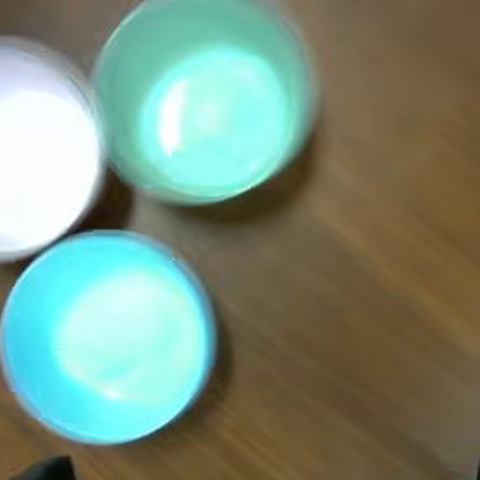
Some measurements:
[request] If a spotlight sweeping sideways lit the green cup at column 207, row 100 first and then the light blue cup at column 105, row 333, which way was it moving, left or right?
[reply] left
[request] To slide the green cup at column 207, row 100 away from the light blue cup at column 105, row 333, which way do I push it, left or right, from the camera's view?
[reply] right
